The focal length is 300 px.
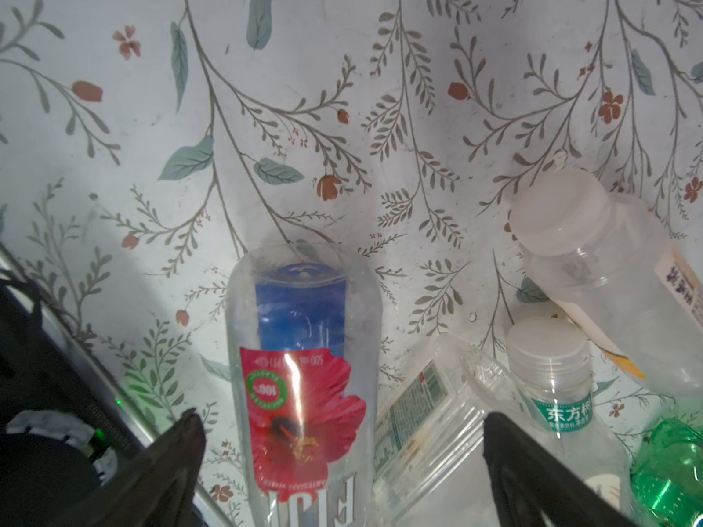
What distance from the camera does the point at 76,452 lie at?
0.12 meters

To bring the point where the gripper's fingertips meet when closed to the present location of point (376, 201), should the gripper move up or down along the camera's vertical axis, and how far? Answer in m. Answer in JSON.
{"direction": "up", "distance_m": 0.082}

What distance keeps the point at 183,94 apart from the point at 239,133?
0.087 feet

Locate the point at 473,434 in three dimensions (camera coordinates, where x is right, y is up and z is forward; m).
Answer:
(0.058, -0.076, 0.141)

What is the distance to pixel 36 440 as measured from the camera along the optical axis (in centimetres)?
11.7

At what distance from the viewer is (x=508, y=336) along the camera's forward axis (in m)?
0.19

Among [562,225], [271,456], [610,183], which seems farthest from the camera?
[610,183]

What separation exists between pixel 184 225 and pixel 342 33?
113 mm

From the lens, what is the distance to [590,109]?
0.549ft

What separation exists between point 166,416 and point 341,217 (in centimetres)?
15.4

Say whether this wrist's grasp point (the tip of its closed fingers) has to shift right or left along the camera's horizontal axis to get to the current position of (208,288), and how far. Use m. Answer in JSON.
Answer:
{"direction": "left", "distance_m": 0.074}

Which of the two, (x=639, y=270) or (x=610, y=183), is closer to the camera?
(x=639, y=270)

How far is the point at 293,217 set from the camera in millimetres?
154

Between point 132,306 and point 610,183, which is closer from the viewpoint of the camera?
point 132,306

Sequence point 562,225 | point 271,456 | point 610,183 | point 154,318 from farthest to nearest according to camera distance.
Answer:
point 610,183, point 154,318, point 562,225, point 271,456

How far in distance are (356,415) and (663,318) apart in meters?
0.15

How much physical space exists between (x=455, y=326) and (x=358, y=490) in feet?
0.35

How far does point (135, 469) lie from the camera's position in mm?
68

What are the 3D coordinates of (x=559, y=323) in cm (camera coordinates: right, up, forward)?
(12.4, -3.3, 17.8)

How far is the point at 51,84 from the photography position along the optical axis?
0.393 ft

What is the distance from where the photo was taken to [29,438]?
11.7 centimetres

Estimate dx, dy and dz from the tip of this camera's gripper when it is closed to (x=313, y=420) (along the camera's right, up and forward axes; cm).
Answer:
(-1.2, -0.5, 1.6)

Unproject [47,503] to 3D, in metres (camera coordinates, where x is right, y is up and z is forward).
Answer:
(-0.119, -0.089, 0.114)

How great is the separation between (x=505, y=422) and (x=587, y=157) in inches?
6.50

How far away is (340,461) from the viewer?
4.78 inches

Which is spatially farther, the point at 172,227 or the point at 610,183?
the point at 610,183

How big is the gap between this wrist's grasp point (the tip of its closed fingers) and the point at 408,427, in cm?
8.0
